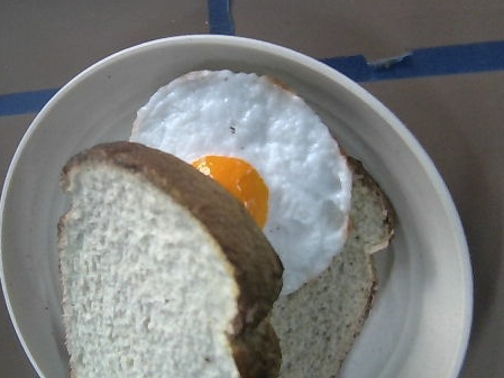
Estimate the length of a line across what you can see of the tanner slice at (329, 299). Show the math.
Physical size ≈ 2.6 cm
Edge pixels: (303, 286), (366, 317)
Apparent size = sqrt((366 - 303)^2 + (317 - 286)^2) = 70 px
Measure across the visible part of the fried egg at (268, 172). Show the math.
Physical size ≈ 8.7 cm
Edge pixels: (176, 79), (341, 246)
Apparent size = sqrt((341 - 176)^2 + (246 - 79)^2) = 235 px
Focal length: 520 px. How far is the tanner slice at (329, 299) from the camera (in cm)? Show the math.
Depth = focal length * physical size / apparent size = 520 * 2.6 / 70 = 19.3 cm
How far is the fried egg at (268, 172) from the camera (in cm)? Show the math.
Depth = focal length * physical size / apparent size = 520 * 8.7 / 235 = 19.3 cm
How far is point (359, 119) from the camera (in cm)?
17.8
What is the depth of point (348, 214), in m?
0.187
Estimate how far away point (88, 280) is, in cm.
19.6
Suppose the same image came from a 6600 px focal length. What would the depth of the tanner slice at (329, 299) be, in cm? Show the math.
Depth = focal length * physical size / apparent size = 6600 * 2.6 / 70 = 245.1 cm
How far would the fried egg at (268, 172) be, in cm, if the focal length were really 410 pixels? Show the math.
Depth = focal length * physical size / apparent size = 410 * 8.7 / 235 = 15.2 cm
